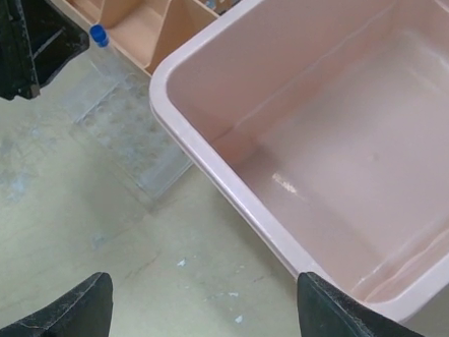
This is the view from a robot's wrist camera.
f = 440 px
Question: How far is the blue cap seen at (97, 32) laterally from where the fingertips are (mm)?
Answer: 95 mm to the left.

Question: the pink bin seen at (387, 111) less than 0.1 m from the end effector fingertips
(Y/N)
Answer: N.

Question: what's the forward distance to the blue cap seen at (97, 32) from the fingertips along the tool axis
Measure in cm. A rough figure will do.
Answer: Around 29 cm.

